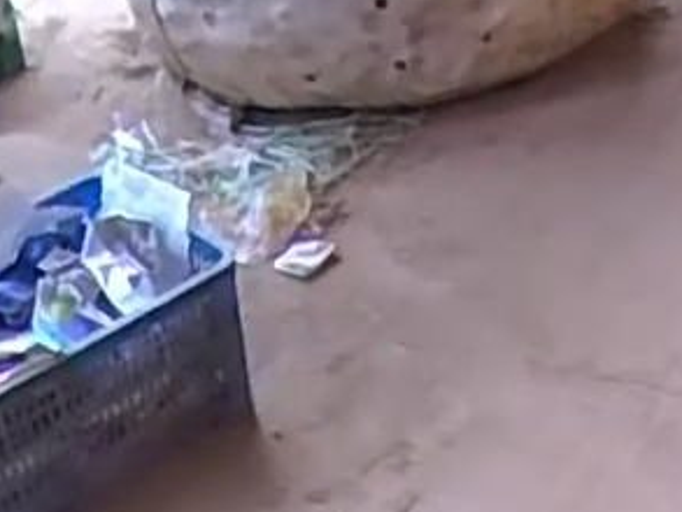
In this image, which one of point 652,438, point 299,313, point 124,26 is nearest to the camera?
point 652,438

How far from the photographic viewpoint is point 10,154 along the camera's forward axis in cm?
244.5

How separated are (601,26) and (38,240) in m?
1.305

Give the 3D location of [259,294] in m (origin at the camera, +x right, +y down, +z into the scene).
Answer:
(-0.132, 0.062, 2.137)

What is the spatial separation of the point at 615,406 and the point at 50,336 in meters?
0.768

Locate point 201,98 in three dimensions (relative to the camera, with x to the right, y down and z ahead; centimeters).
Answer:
(-27.2, -30.6, 257.7)

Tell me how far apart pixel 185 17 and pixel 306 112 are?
0.930ft

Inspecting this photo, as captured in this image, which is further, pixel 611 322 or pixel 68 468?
pixel 611 322

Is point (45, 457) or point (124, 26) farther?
point (124, 26)

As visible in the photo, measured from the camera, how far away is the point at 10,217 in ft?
6.026

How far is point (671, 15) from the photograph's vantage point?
275.0cm

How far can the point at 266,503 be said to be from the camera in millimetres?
1739

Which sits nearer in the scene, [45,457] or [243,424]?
[45,457]

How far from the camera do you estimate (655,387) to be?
184.3 centimetres

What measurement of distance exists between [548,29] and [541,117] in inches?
6.74

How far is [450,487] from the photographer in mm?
1716

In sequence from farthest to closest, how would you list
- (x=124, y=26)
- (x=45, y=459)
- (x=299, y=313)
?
(x=124, y=26)
(x=299, y=313)
(x=45, y=459)

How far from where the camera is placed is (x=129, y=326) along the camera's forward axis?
1.624 meters

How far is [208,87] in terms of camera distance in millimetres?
2532

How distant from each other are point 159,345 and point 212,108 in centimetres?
97.6

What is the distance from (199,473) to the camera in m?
1.768

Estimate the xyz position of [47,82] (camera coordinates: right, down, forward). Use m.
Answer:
(-0.600, -0.355, 2.697)

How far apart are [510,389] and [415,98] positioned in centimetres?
73.0
